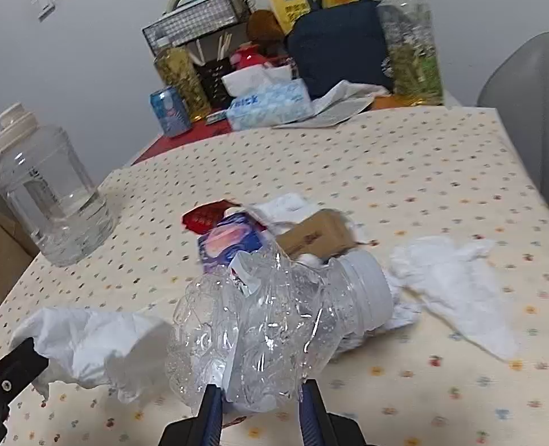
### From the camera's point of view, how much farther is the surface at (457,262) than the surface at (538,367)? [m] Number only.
0.073

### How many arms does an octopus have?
An octopus has eight arms.

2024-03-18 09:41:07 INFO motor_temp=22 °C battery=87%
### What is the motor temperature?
22 °C

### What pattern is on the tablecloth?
Small scattered flowers and dots

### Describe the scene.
A black gripper holds a crumpled clear plastic bottle with a white cap above a table with a cream, floral-patterned cloth. Tissues, wrappers and other small litter lie in a pile behind it, with a clear jar to the left. At the far end are a blue can, a tissue pack, bottles and other clutter.

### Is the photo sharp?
It is a little soft, but the main objects are clear enough to make out.

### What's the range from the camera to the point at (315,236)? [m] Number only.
0.204

